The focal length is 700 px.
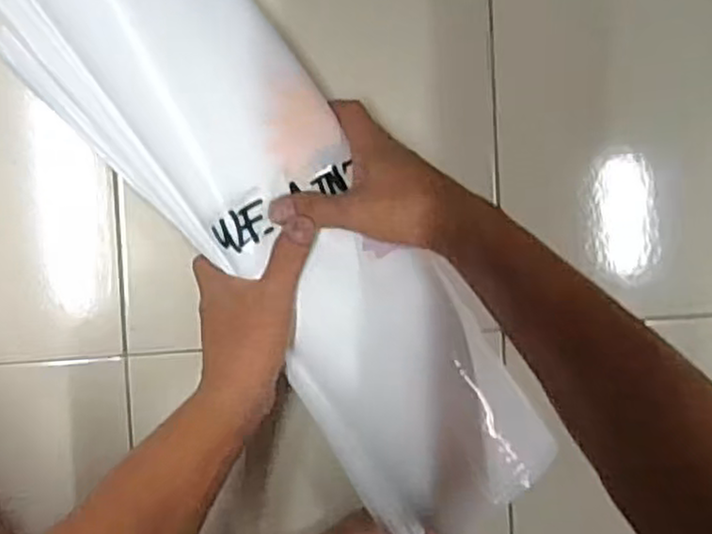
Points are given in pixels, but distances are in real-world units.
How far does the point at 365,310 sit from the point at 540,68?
0.251 meters

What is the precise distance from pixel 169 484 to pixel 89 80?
262 millimetres

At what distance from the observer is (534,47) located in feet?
1.841

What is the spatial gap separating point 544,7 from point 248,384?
0.373 metres

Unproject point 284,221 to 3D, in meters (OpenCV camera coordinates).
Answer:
(-0.046, -0.030, 0.444)

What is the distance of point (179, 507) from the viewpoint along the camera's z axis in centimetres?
37.2

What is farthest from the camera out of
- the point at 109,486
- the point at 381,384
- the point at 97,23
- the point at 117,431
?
the point at 117,431

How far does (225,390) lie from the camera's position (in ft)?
1.361

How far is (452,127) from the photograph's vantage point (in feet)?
1.822

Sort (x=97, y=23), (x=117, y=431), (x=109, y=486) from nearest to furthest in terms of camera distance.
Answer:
(x=109, y=486) < (x=97, y=23) < (x=117, y=431)

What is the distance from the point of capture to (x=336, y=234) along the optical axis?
0.476 meters

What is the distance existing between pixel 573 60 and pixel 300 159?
25.7 cm

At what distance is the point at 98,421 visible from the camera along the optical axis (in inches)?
20.97

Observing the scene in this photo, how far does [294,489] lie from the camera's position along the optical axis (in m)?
0.567

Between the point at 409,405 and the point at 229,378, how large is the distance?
0.133 meters

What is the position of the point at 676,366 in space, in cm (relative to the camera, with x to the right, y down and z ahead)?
(15.6, 4.7, 36.9)

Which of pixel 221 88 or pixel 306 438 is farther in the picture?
pixel 306 438

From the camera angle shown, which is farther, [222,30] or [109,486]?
[222,30]

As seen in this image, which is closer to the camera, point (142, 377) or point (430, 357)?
point (430, 357)

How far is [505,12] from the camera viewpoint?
0.551 metres

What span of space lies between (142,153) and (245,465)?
0.859 feet

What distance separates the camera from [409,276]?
48.6 centimetres

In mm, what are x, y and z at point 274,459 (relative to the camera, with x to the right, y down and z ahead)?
(-66, 150, 561)
